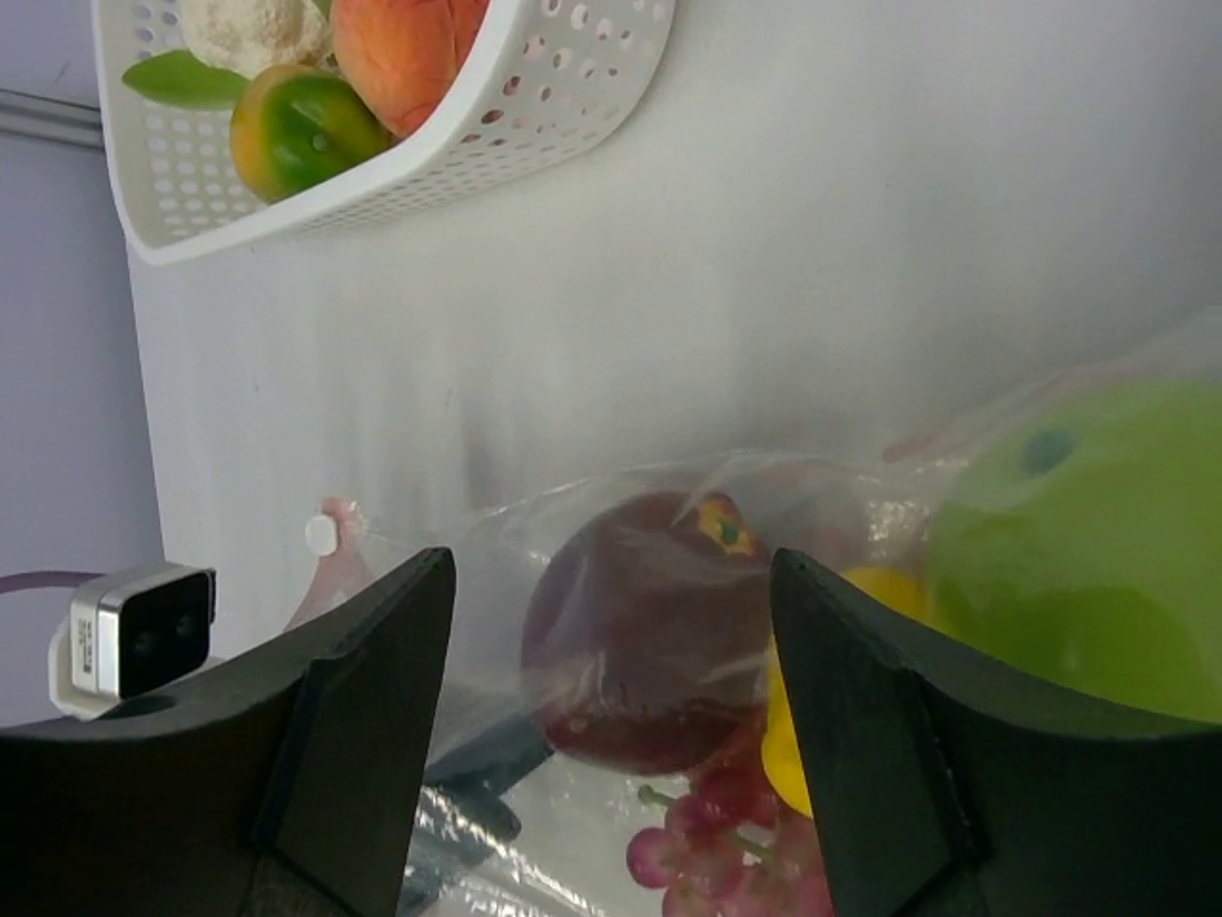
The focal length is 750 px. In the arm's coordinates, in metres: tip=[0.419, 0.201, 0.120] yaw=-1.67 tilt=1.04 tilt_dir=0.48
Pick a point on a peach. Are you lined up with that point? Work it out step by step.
Peach: pixel (401, 48)
Going straight down, the gripper lands at: (853, 512)
Gap right in the image ≈ -0.140 m
Gap up in the image ≈ 0.161 m
Image right, in the arm's axes = (cos(yaw), sin(yaw)) = (cos(-1.67), sin(-1.67)) = (-0.099, -0.995)
Image up, in the arm's axes = (-sin(yaw), cos(yaw)) = (0.995, -0.099)
Move = gap right · image right + gap up · image up = -0.140 · (-0.099, -0.995) + 0.161 · (0.995, -0.099) = (0.174, 0.123) m
Goal = tip + move = (0.419, 0.201) + (0.174, 0.123) = (0.593, 0.324) m
Length of the move = √(0.174² + 0.123²) = 0.213 m
Lined up (within 0.02 m)? 0.213 ≥ 0.02, so no
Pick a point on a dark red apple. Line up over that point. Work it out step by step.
Dark red apple: pixel (646, 619)
Going straight down, the gripper lands at: (853, 512)
Gap right in the image ≈ -0.032 m
Gap up in the image ≈ -0.026 m
Image right, in the arm's axes = (cos(yaw), sin(yaw)) = (cos(-1.67), sin(-1.67)) = (-0.099, -0.995)
Image up, in the arm's axes = (-sin(yaw), cos(yaw)) = (0.995, -0.099)
Move = gap right · image right + gap up · image up = -0.032 · (-0.099, -0.995) + (-0.026) · (0.995, -0.099) = (-0.023, 0.034) m
Goal = tip + move = (0.419, 0.201) + (-0.023, 0.034) = (0.396, 0.235) m
Length of the move = √((-0.023)² + 0.034²) = 0.041 m
Lined up already (within 0.02 m)? 0.041 ≥ 0.02, so no
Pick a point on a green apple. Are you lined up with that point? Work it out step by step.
Green apple: pixel (1075, 568)
Going straight down, the gripper lands at: (853, 512)
Gap right in the image ≈ 0.074 m
Gap up in the image ≈ 0.003 m
Image right, in the arm's axes = (cos(yaw), sin(yaw)) = (cos(-1.67), sin(-1.67)) = (-0.099, -0.995)
Image up, in the arm's axes = (-sin(yaw), cos(yaw)) = (0.995, -0.099)
Move = gap right · image right + gap up · image up = 0.074 · (-0.099, -0.995) + 0.003 · (0.995, -0.099) = (-0.004, -0.074) m
Goal = tip + move = (0.419, 0.201) + (-0.004, -0.074) = (0.415, 0.127) m
Length of the move = √((-0.004)² + (-0.074)²) = 0.074 m
Lined up (within 0.02 m)? 0.074 ≥ 0.02, so no
